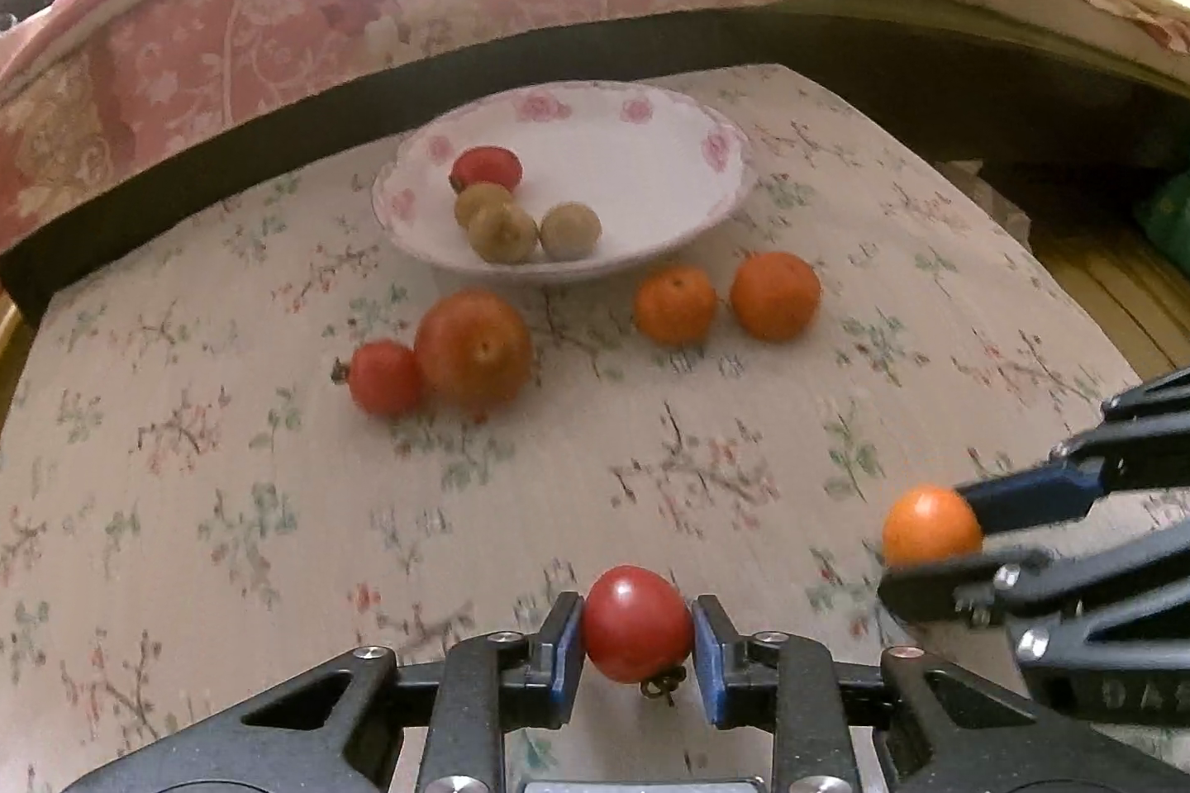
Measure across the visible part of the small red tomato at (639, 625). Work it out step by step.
Actual span ≈ 2.8 cm
Edges: (614, 681), (662, 577)
Span in the image = √((662 − 614)² + (681 − 577)²) = 115 px
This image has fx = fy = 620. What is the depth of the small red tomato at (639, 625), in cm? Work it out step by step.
Depth = focal length × actual span ÷ span in the image = 620 × 2.8 ÷ 115 = 15.1 cm
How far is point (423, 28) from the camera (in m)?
0.292
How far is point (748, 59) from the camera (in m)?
0.386
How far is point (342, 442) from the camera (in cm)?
21.4
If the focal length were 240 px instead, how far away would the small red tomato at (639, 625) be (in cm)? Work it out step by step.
Depth = focal length × actual span ÷ span in the image = 240 × 2.8 ÷ 115 = 5.8 cm
